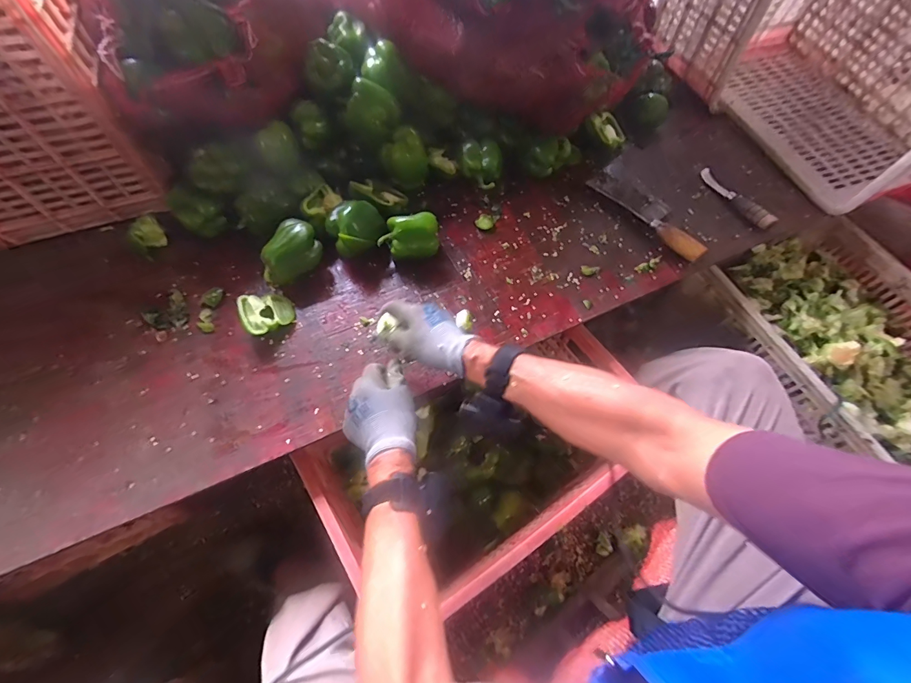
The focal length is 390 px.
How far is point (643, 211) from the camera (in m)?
0.686
